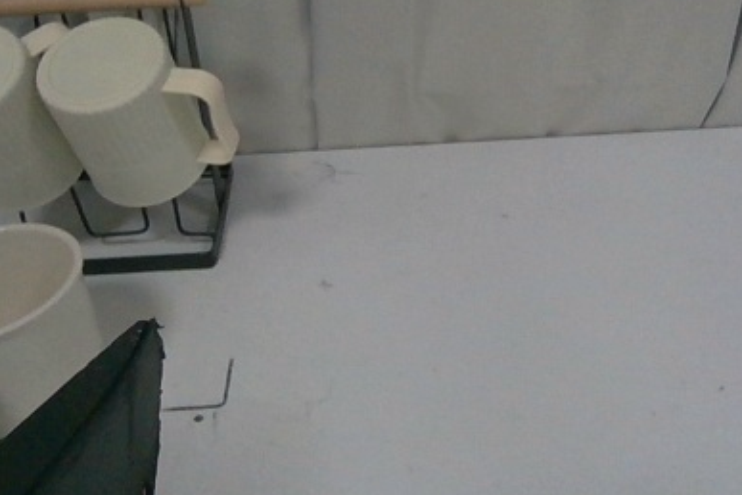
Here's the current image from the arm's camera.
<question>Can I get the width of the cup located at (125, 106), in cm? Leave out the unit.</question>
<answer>8.4</answer>
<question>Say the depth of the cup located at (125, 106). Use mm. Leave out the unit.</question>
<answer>417</answer>
